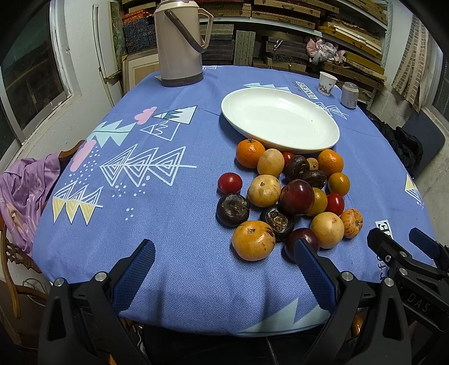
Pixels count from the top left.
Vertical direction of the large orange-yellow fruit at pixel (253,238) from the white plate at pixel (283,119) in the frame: down
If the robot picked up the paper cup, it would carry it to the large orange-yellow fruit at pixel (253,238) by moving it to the left in the frame.
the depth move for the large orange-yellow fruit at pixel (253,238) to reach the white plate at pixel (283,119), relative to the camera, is farther
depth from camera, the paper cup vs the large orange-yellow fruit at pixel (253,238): farther
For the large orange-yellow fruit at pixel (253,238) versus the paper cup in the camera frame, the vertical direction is down.
